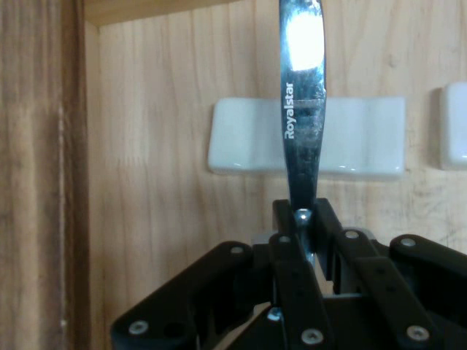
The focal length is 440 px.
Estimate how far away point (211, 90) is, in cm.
26.9
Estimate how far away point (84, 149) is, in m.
0.18
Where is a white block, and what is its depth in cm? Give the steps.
Location: (454, 94)
Edge pixels: (453, 84), (453, 168)
Size in the image = 168 - 84 = 84 px
Actual size ~ 4.2 cm
Distance = focal length * actual size / size in the image = 440 * 4.2 / 84 = 22.0 cm
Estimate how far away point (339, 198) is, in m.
0.24
